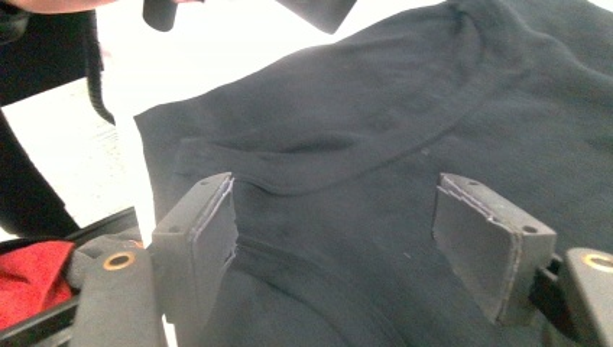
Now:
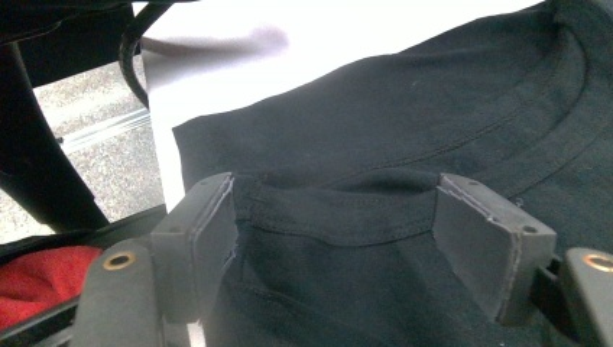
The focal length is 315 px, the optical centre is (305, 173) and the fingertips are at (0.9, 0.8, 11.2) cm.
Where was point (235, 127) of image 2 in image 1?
[192, 110]
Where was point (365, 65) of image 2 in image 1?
[305, 54]
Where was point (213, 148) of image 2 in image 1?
[171, 128]
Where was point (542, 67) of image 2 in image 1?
[448, 46]
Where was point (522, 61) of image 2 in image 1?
[433, 43]
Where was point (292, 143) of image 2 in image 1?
[242, 120]
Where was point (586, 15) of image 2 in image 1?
[480, 3]
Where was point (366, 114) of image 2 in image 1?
[305, 93]
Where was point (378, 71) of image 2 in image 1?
[316, 58]
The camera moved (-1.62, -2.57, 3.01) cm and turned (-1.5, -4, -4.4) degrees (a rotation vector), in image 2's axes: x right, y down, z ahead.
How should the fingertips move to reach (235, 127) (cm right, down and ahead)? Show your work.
Match in image 1: (192, 110)
Lens distortion: small
With the camera's turn undone = (192, 110) rotated by (1.5, 4, 4.4) degrees = (221, 95)
Disparity in y = 95 - 127 = -32 px
Pixels from centre = 95 - 173 = -78 px
Depth = (focal length * move down - pixels from centre * move ahead) / disparity = (315 * (-2.57) - (-78) * 3.01) / (-32) = (-809.55 - (-234.78)) / (-32) = -574.77 / (-32) = 18.0 cm
Right of the camera = (x - centre x) * depth / focal length = (235 - 305) * 18.0 / 315 = -4.0 cm
Down from the camera = (y - centre y) * depth / focal length = (127 - 173) * 18.0 / 315 = -2.6 cm
From the fingertips = (right, down, depth) - fingertips = (-4.0, -2.6, 18.0) - (0.9, 0.8, 11.2) = (-4.9, -3.4, 6.8) cm
Between the fingers? no
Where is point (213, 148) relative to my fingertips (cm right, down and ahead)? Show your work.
Match in image 1: (171, 128)
Lens distortion: small
With the camera's turn undone = (171, 128) rotated by (1.5, 4, 4.4) degrees = (200, 112)
Disparity in y = 112 - 148 = -36 px
Pixels from centre = 112 - 173 = -61 px
Depth = (focal length * move down - pixels from centre * move ahead) / disparity = (315 * (-2.57) - (-61) * 3.01) / (-36) = (-809.55 - (-183.61)) / (-36) = -625.94 / (-36) = 17.4 cm
Right of the camera = (x - centre x) * depth / focal length = (213 - 305) * 17.4 / 315 = -5.1 cm
Down from the camera = (y - centre y) * depth / focal length = (148 - 173) * 17.4 / 315 = -1.4 cm
From the fingertips = (right, down, depth) - fingertips = (-5.1, -1.4, 17.4) - (0.9, 0.8, 11.2) = (-6.0, -2.2, 6.2) cm
Between the fingers? no
